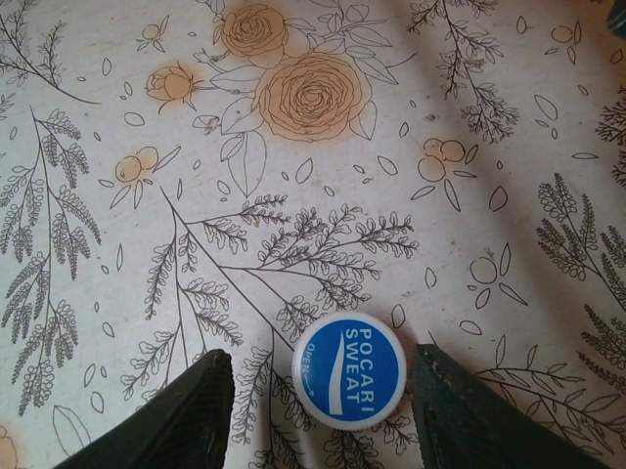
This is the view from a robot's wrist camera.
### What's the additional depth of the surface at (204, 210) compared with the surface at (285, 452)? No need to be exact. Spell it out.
twenty-four millimetres

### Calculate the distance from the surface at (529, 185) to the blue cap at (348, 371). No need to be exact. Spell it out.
eighty-one millimetres

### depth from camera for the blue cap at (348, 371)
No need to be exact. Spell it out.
ninety-seven millimetres

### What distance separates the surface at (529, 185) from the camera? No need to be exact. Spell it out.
one hundred nineteen millimetres

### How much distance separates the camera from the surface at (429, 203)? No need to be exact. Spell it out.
one hundred twenty-one millimetres

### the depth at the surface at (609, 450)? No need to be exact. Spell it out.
ninety-six millimetres

